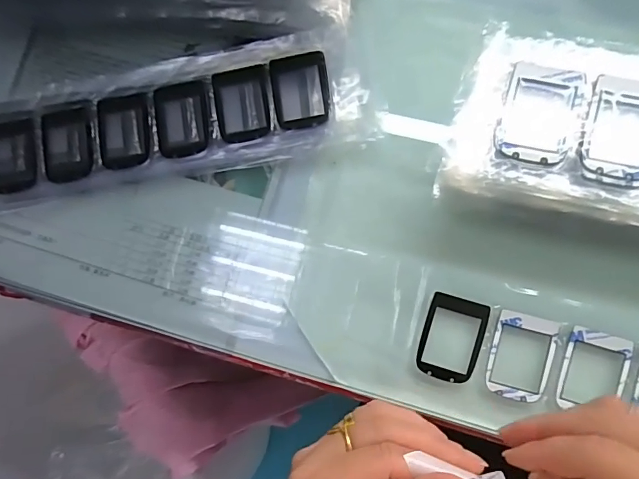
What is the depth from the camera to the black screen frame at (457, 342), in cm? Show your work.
Opposite edges: (464, 298), (440, 379)
Physical size across the view: about 5.2 cm
Size in the image = sqrt((464 - 440)^2 + (379 - 298)^2) = 84 px
Focal length: about 440 px
Depth = focal length * physical size / size in the image = 440 * 5.2 / 84 = 27.2 cm
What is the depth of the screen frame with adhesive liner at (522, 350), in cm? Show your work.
Opposite edges: (531, 315), (509, 399)
Physical size across the view: about 5.1 cm
Size in the image = sqrt((531 - 509)^2 + (399 - 315)^2) = 87 px
Depth = focal length * physical size / size in the image = 440 * 5.1 / 87 = 25.8 cm
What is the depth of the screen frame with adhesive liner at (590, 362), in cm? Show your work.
Opposite edges: (583, 327), (563, 408)
Physical size across the view: about 4.9 cm
Size in the image = sqrt((583 - 563)^2 + (408 - 327)^2) = 83 px
Depth = focal length * physical size / size in the image = 440 * 4.9 / 83 = 26.0 cm
